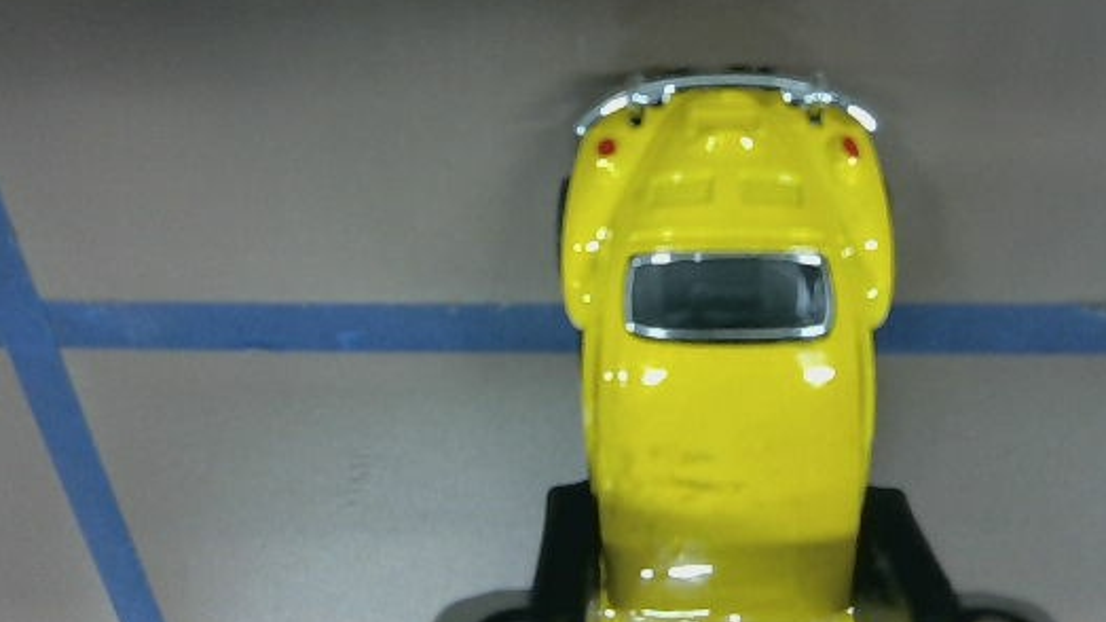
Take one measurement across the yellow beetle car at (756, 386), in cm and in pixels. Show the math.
Actual span ≈ 3.9 cm
Edge pixels: (582, 386), (872, 386)
Span in pixels = 872 - 582 = 290 px
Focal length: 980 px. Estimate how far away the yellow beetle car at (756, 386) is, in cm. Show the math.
Distance = focal length * actual span / span in pixels = 980 * 3.9 / 290 = 13.2 cm
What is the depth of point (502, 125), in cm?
15.0
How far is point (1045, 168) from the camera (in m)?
0.148
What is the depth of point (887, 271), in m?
0.133
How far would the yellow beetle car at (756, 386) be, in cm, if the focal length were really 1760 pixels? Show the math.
Distance = focal length * actual span / span in pixels = 1760 * 3.9 / 290 = 23.7 cm
